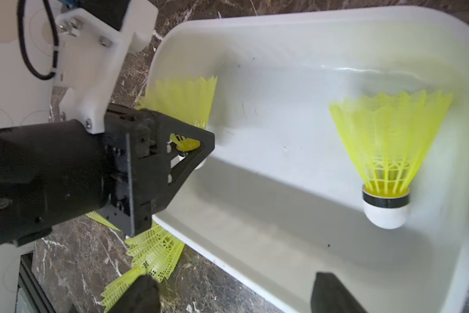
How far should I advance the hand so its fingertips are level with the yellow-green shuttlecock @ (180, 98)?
~147 mm
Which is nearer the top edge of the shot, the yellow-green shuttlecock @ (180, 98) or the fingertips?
the yellow-green shuttlecock @ (180, 98)
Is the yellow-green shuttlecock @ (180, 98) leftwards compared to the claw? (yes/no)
yes
